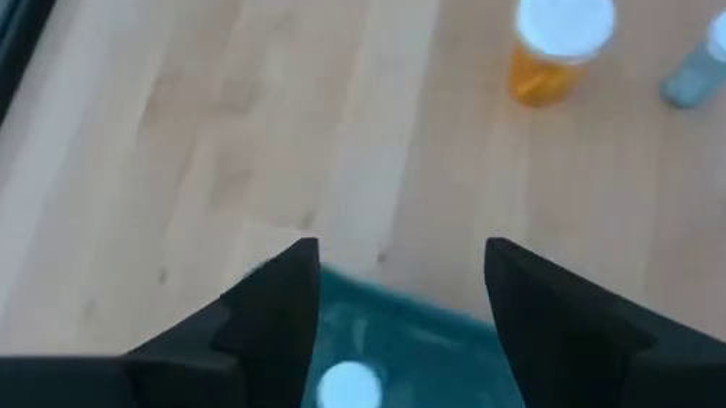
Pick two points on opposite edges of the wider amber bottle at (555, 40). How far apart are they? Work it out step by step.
Actual span ≈ 3.9 cm
Endpoints: (516, 38), (603, 44)
Span in pixels = √((603 − 516)² + (44 − 38)²) = 87 px
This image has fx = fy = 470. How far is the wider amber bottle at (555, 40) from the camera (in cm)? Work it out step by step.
Distance = focal length × actual span / span in pixels = 470 × 3.9 / 87 = 21.1 cm
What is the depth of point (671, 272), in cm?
24.6
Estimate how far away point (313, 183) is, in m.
0.291
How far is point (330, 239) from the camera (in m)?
0.280
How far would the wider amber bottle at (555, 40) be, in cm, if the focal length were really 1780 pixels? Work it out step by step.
Distance = focal length × actual span / span in pixels = 1780 × 3.9 / 87 = 79.8 cm
